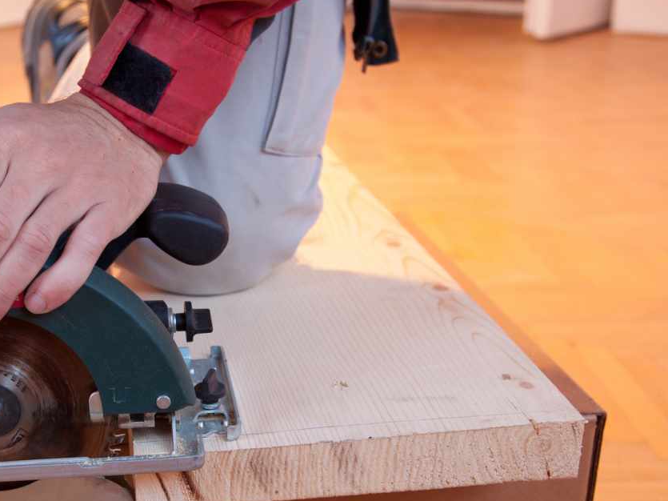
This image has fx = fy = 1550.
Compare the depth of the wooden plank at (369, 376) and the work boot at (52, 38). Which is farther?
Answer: The work boot.
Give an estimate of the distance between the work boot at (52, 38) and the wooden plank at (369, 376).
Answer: ~0.941 meters.
